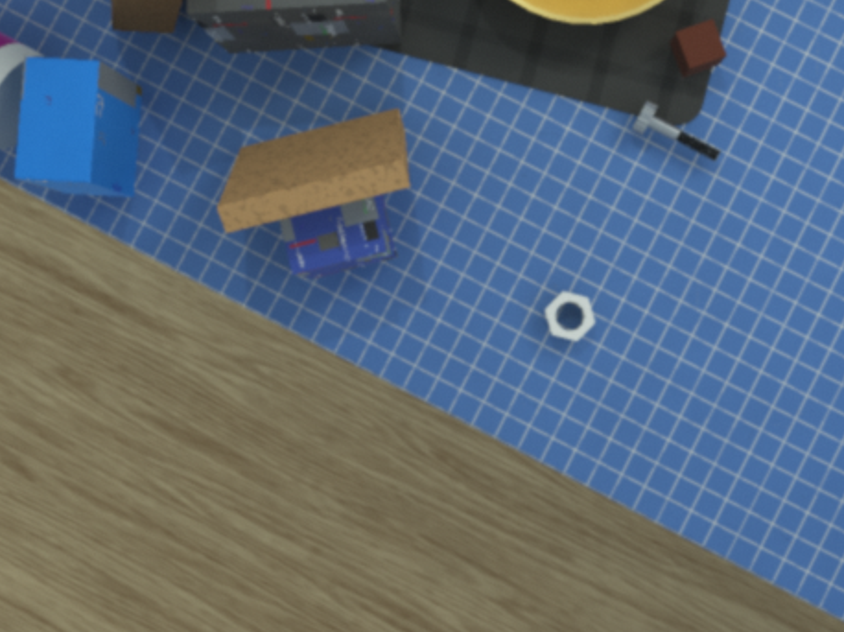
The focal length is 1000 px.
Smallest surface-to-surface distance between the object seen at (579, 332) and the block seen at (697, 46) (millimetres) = 143mm
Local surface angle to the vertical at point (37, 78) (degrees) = 90°
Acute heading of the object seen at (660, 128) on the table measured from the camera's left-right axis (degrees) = 28°
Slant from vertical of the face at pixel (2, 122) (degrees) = 0°
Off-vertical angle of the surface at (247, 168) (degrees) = 28°
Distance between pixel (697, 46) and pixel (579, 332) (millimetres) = 177mm
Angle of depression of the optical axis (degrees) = 85°
